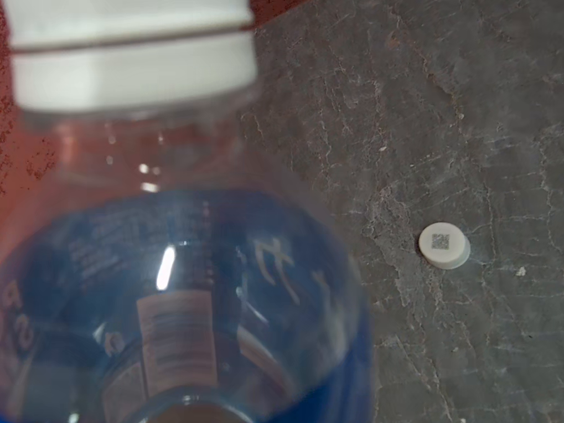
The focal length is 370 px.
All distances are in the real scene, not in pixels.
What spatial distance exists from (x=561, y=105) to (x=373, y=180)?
0.449 feet

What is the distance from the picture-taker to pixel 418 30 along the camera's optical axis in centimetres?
42.2

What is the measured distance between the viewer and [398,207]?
0.35 meters

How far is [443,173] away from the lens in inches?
13.67

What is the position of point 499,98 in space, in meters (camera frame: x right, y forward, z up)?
(0.170, 0.350, 0.090)

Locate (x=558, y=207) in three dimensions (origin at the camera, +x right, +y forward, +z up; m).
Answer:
(0.175, 0.301, 0.006)

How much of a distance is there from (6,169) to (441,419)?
22.25 inches

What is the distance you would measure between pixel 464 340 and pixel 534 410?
44 mm

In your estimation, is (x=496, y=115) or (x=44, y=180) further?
(x=44, y=180)

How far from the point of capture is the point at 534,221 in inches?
11.96

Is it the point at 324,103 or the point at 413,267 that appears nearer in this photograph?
the point at 413,267

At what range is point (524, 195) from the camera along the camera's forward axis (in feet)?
1.03

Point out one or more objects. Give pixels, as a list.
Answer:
- blue-labelled bottle (167,295)

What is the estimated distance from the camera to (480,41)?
37.9 cm

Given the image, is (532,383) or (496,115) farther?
(496,115)

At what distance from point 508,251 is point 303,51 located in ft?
1.07

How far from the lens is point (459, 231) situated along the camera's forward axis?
1.022 feet

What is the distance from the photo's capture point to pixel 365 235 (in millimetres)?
359
